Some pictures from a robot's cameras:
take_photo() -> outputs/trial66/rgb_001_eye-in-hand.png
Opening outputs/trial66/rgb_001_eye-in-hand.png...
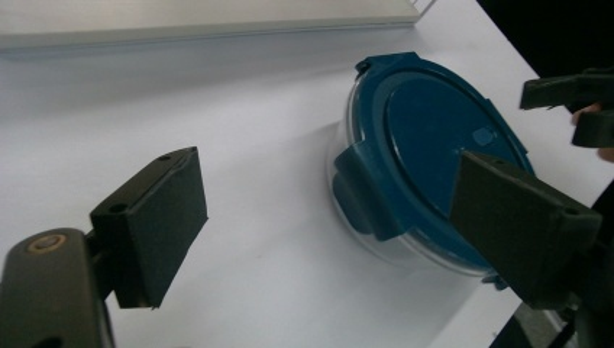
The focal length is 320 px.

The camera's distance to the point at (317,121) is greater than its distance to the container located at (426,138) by 6.8 cm.
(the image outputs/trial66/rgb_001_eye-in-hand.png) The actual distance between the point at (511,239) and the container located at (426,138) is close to 11.2 cm.
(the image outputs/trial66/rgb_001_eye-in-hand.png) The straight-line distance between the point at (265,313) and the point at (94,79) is 17.0 cm.
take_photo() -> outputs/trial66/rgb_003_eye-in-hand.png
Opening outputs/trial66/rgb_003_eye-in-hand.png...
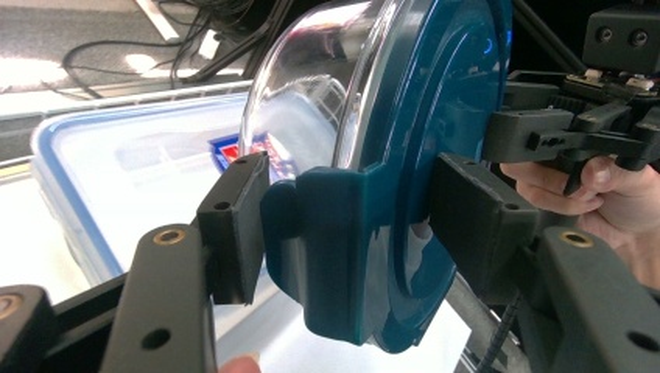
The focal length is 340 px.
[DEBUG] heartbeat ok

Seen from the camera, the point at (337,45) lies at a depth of 11.5 cm.
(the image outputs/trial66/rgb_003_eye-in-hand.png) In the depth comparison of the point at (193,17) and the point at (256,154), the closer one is the point at (256,154).
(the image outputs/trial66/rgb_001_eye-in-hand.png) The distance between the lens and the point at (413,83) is 20.2 cm.
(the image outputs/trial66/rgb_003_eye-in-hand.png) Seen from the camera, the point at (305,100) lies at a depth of 12.0 cm.
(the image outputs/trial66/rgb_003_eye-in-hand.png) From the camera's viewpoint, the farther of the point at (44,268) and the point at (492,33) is the point at (44,268).
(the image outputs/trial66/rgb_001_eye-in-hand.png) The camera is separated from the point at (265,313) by 17.0 cm.
